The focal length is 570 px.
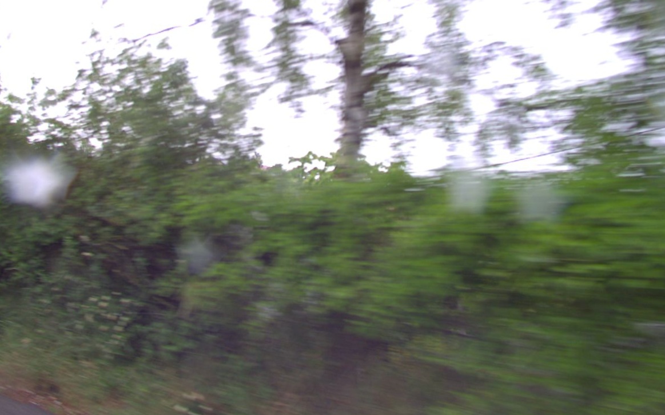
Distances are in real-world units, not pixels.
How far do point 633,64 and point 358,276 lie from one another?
180cm

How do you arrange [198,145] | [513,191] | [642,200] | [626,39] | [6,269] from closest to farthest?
1. [642,200]
2. [513,191]
3. [626,39]
4. [198,145]
5. [6,269]

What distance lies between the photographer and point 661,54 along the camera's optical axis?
3.37m

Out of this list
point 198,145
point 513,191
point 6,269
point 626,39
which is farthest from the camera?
point 6,269

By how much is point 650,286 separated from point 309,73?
1.99 m

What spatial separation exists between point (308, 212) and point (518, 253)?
1.26m

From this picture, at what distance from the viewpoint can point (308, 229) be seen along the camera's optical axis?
11.8 feet

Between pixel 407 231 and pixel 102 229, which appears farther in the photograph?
pixel 102 229

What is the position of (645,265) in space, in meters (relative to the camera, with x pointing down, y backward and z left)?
(0.22, -2.43, -1.22)

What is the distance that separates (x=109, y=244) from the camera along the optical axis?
500 centimetres

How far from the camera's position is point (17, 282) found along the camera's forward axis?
5.92 meters

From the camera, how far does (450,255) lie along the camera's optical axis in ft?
9.99

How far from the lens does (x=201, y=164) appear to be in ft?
15.6

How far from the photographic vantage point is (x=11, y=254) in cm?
576

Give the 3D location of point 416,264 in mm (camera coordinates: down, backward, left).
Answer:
(304, -3253, -454)

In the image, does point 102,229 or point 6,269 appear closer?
point 102,229

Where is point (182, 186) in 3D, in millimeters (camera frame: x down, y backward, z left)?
(-169, -4639, 1253)

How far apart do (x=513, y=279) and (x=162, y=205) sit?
2.78m

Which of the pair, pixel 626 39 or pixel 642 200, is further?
pixel 626 39

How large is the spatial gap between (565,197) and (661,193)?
1.23ft

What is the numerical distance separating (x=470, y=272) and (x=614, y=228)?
638 millimetres

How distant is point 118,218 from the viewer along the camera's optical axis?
513 cm

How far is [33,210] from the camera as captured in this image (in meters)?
5.63
